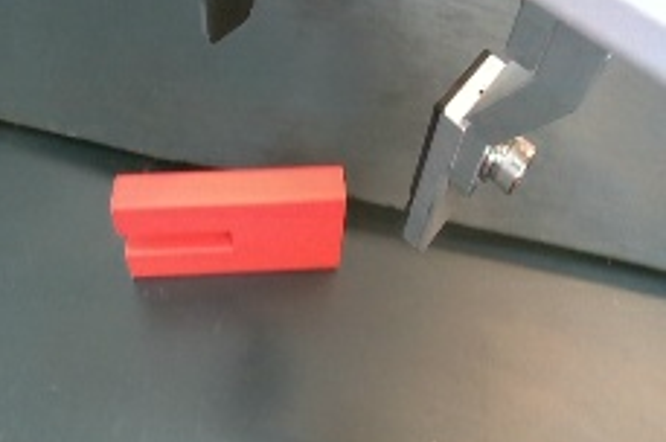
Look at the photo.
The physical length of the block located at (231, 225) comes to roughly 9.9 centimetres.
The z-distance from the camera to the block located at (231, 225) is 20.0 centimetres.
